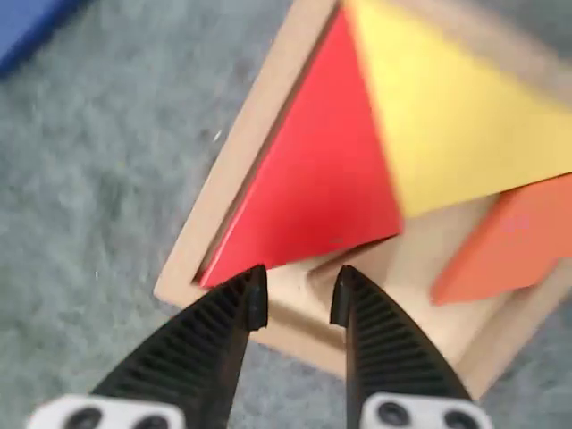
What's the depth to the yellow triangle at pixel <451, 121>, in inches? Looks like 4.6 in.
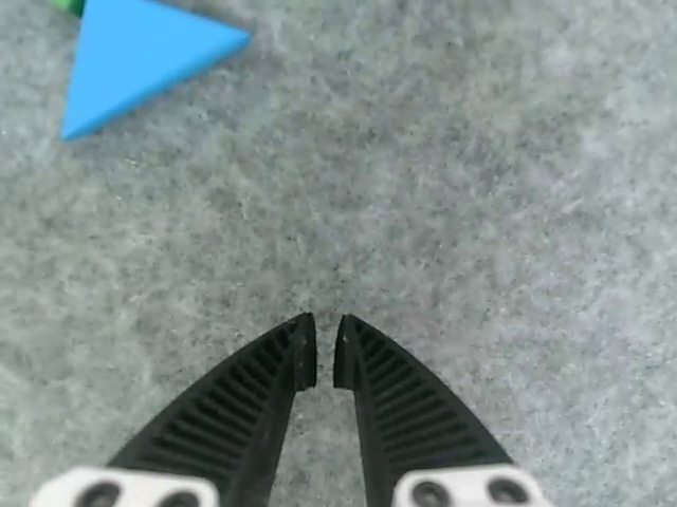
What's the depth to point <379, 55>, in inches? Looks like 4.6 in.
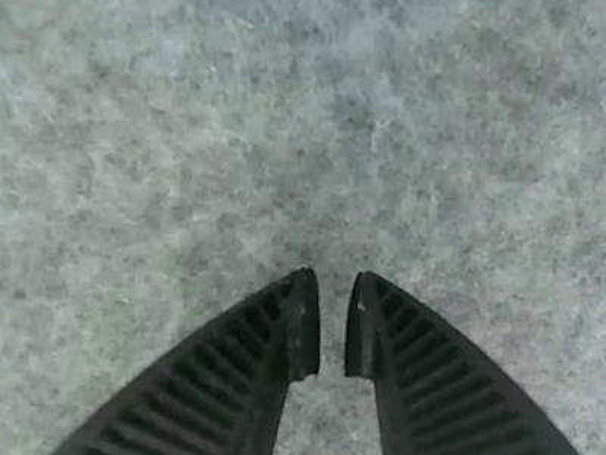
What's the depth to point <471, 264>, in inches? Looks like 4.9 in.
